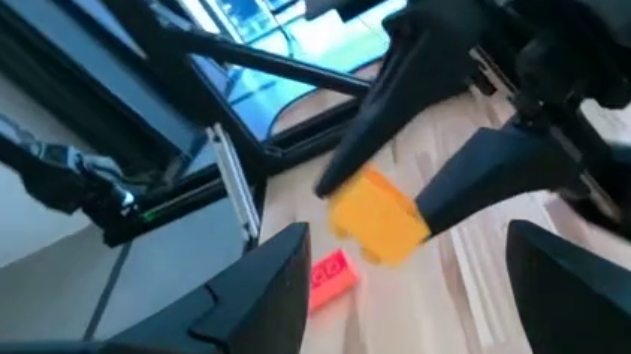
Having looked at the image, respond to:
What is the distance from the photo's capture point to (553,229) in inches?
15.48

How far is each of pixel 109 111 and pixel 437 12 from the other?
111.57 inches

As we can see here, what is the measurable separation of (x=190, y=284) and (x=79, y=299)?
0.72 metres

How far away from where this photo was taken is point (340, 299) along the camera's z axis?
46.5 centimetres

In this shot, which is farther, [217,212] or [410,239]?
[217,212]

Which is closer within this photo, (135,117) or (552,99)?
(552,99)

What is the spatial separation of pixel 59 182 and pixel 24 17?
6.972 feet

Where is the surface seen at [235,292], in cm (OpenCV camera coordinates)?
(-1.2, 1.7, 7.4)

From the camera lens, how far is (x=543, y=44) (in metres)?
0.16

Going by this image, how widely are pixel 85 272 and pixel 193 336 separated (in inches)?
111.90

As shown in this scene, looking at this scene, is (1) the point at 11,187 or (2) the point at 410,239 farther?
(1) the point at 11,187

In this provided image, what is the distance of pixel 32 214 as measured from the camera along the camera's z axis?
9.578ft

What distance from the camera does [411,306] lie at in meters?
0.41

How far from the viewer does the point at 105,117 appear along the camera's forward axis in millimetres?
2770

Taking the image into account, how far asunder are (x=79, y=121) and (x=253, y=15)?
142.9 centimetres

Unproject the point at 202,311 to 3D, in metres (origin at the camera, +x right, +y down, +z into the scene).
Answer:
(-0.015, 0.018, 0.069)

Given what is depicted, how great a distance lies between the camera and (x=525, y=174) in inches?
6.83

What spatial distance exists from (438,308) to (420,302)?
1.8 cm

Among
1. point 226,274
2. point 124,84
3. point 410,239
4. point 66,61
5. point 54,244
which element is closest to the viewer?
point 226,274

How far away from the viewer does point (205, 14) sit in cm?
353.9

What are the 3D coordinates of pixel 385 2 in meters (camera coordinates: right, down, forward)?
(0.133, -0.329, 0.892)

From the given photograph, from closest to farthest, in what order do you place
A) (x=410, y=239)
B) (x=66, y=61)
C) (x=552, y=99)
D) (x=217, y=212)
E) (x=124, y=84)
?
(x=552, y=99) < (x=410, y=239) < (x=217, y=212) < (x=66, y=61) < (x=124, y=84)

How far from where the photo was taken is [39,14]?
2462mm
